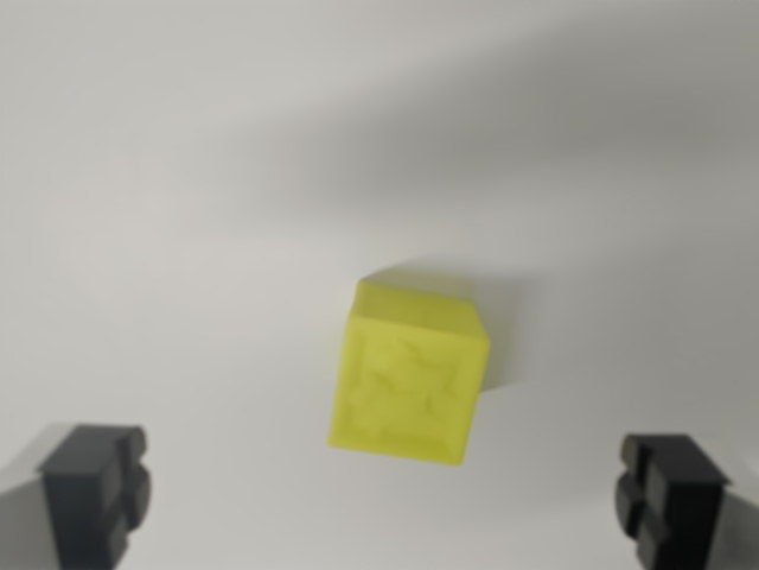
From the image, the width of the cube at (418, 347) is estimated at 0.053 m.
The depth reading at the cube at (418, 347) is 0.225 m.
